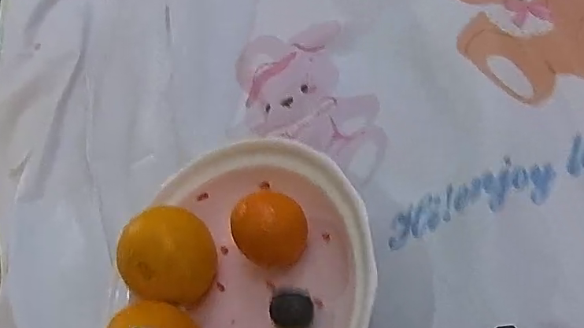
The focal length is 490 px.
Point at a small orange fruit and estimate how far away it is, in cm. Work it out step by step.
Location: (266, 224)
Edge pixels: (268, 189), (268, 267)
Span in pixels = 267 − 189 = 78 px
Actual span ≈ 4.2 cm
Depth = focal length × actual span ÷ span in pixels = 490 × 4.2 ÷ 78 = 26.4 cm
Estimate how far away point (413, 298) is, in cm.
22.6
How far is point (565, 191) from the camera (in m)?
0.212
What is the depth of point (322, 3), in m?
0.340
